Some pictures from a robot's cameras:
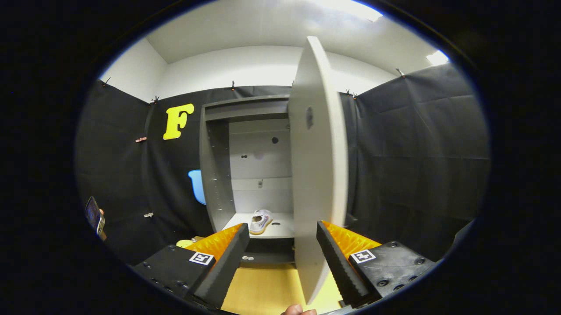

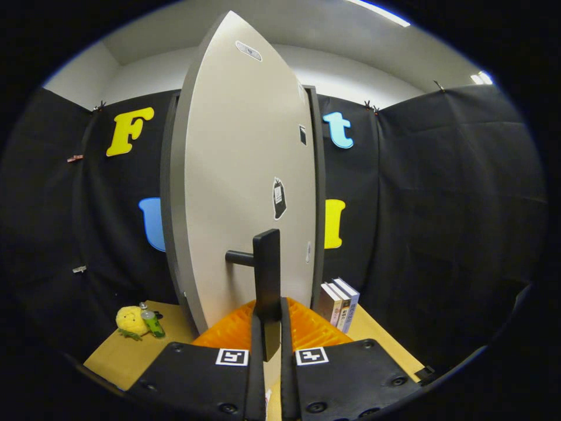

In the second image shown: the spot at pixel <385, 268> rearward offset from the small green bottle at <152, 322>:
0.640 meters
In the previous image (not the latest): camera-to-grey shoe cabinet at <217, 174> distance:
0.591 meters
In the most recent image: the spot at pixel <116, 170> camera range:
0.674 meters
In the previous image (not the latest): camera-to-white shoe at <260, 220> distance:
0.626 meters
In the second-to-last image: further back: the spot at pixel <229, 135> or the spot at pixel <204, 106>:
the spot at pixel <229, 135>
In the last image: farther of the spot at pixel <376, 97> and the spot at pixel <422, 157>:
the spot at pixel <376, 97>
